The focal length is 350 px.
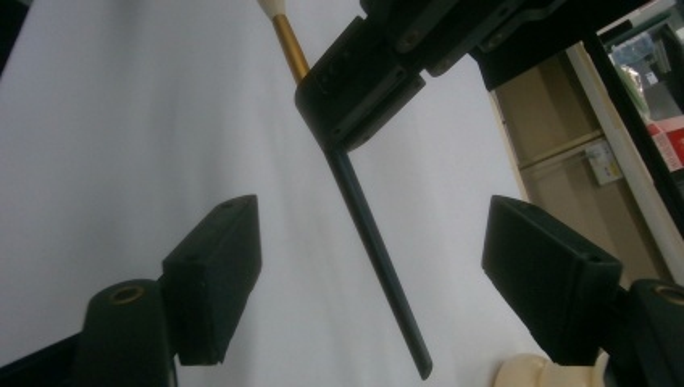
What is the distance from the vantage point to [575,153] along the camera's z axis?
1308mm

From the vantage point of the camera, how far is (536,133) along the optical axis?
1.452m

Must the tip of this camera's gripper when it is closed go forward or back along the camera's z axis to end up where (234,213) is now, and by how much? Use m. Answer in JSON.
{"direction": "back", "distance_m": 0.028}

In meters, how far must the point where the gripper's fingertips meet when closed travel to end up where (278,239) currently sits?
0.079

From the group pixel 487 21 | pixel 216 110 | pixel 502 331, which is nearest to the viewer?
pixel 487 21

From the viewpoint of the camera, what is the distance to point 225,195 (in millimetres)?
165

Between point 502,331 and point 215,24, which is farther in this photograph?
point 502,331

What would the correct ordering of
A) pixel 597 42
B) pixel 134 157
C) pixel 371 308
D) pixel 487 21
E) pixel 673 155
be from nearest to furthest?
pixel 487 21
pixel 134 157
pixel 371 308
pixel 597 42
pixel 673 155

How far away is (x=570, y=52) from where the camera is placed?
1.427 metres

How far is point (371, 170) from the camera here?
253mm

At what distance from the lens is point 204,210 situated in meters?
0.156

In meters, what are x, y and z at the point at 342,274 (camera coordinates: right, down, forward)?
(0.001, 0.046, 0.199)

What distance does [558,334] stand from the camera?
75 mm

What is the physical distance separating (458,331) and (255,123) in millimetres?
204

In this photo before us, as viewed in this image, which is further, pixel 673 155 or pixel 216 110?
pixel 673 155

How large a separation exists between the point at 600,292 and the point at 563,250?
0.033 feet

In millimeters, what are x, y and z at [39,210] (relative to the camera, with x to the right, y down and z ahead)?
(-101, 6, 116)

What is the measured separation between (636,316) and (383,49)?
8.9 centimetres

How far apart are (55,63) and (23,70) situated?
0.035 ft

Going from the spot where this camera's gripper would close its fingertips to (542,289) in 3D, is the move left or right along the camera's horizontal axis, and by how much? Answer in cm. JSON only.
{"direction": "right", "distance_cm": 3.8}

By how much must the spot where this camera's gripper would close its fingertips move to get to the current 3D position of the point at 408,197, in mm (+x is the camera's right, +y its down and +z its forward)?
(44, -3, 162)

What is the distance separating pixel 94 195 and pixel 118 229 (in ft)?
0.049

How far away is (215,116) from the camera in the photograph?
0.579 ft

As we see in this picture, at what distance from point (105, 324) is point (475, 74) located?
54.9 cm

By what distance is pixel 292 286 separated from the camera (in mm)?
174

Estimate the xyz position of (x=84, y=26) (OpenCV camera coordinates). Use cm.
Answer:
(-10.8, -7.0, 14.7)

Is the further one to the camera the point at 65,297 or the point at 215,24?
the point at 215,24
